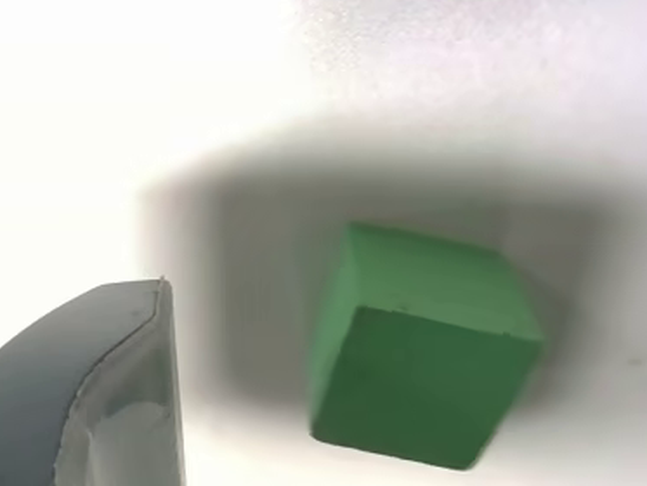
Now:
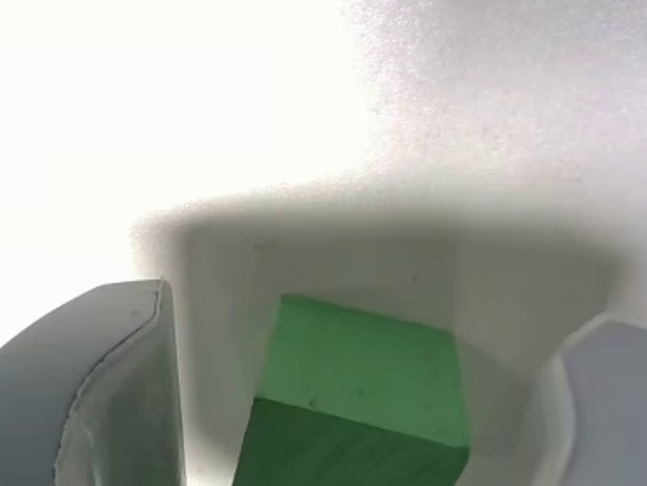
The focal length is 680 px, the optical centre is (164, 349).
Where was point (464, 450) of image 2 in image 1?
[538, 343]
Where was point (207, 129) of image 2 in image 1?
[289, 66]
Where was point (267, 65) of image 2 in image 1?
[352, 4]
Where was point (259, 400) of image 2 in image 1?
[357, 307]
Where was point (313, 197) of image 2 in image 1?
[383, 128]
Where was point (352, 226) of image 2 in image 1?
[418, 155]
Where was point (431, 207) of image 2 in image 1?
[490, 135]
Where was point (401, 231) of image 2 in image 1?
[462, 159]
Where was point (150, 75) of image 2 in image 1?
[239, 15]
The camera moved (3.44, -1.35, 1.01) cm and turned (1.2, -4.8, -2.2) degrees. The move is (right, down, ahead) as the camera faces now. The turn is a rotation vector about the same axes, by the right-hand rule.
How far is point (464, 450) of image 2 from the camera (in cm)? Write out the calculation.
In image 1: (538, 343)
Lens distortion: small
With the camera's turn undone = (538, 343) rotated by (-1.2, 4.8, 2.2) degrees = (616, 374)
Disparity in x = 616 - 464 = 152 px
Pixels from centre = 616 - 164 = 452 px
Depth = (focal length * move right - pixels from centre * move ahead) / disparity = (680 * 3.44 - 452 * 1.01) / 152 = (2339.2 - 456.52) / 152 = 1882.68 / 152 = 12.4 cm
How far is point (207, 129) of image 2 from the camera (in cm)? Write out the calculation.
In image 1: (289, 66)
Lens distortion: small
With the camera's turn undone = (289, 66) rotated by (-1.2, 4.8, 2.2) degrees = (358, 83)
Disparity in x = 358 - 207 = 151 px
Pixels from centre = 358 - 164 = 194 px
Depth = (focal length * move right - pixels from centre * move ahead) / disparity = (680 * 3.44 - 194 * 1.01) / 151 = (2339.2 - 195.94) / 151 = 2143.26 / 151 = 14.2 cm
